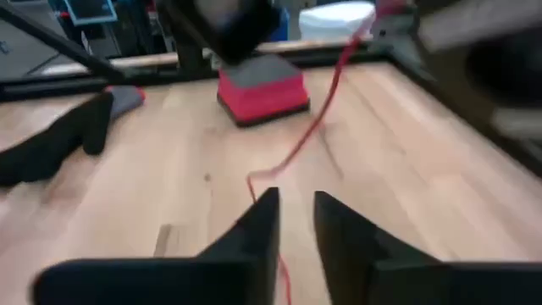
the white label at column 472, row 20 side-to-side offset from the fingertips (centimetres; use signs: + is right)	4.3
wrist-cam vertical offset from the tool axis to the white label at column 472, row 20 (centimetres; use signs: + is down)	-6.3
